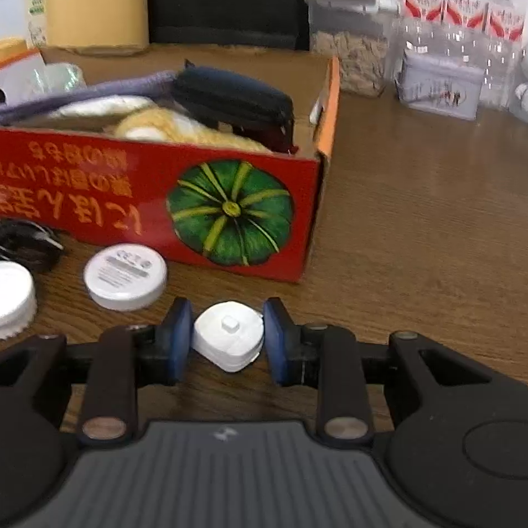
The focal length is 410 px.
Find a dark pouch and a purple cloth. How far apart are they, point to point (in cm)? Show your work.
Dark pouch: at (215, 96), depth ≈ 21.9 cm
Purple cloth: at (154, 86), depth ≈ 23.6 cm
Gap in the image plane ≈ 3.9 cm
Depth gap = 23.6 - 21.9 = 1.7 cm
Distance = sqrt(gap in the image plane^2 + depth gap^2) = sqrt(3.9^2 + 1.7^2) = 4.3 cm
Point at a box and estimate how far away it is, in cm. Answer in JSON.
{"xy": [104, 189], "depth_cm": 19.8}
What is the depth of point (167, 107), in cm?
24.0
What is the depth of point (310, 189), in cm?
16.8
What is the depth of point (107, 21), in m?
0.44
